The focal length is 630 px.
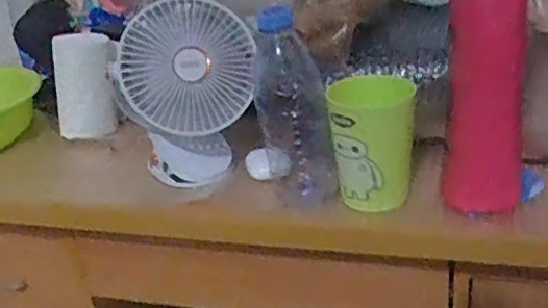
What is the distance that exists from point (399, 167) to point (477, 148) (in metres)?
0.343

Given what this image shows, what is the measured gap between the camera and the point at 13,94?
2.961ft

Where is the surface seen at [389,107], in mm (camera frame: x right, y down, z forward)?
(105, -42, 577)

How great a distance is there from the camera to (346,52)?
71.2cm

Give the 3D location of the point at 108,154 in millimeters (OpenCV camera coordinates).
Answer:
(-211, 1, 803)

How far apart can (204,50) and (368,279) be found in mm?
311

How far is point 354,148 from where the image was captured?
588 millimetres

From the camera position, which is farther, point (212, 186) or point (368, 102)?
point (212, 186)

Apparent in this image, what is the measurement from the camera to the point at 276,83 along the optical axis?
0.598 meters

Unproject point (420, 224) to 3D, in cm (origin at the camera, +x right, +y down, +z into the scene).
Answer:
(13.9, 6.7, 60.3)

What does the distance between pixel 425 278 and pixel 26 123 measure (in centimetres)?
57.3

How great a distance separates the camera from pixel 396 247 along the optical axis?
0.605m

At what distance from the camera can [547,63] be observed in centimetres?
69.7

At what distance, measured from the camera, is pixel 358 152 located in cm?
58.8

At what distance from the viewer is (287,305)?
75.8 centimetres

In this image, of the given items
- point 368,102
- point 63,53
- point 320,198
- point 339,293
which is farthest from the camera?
point 63,53

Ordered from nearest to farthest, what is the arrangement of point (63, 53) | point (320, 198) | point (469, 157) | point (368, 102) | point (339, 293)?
point (368, 102) → point (320, 198) → point (339, 293) → point (63, 53) → point (469, 157)

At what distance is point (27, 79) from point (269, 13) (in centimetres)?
46.9

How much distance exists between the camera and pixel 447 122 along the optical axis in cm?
80.2

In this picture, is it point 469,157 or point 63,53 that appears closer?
point 63,53

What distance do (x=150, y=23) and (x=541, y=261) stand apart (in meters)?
0.436

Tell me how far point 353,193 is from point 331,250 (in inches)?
2.39

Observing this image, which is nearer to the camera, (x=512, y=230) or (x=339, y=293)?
(x=512, y=230)
